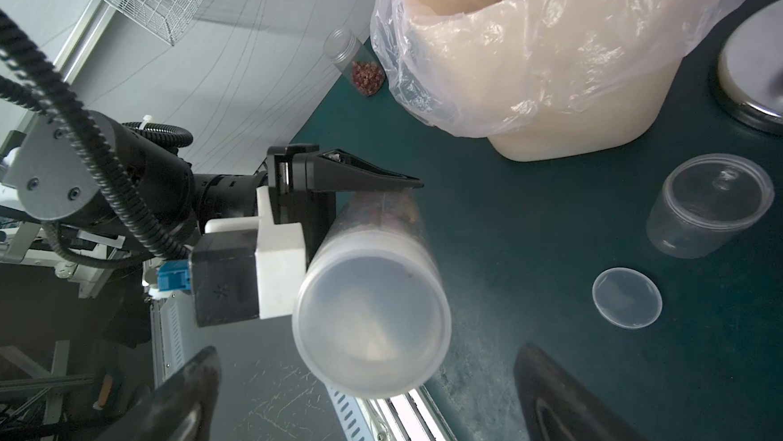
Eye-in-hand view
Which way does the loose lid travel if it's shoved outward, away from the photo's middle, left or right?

right

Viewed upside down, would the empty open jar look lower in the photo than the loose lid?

yes

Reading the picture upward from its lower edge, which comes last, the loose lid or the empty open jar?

the empty open jar

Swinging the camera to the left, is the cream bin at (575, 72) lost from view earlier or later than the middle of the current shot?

earlier

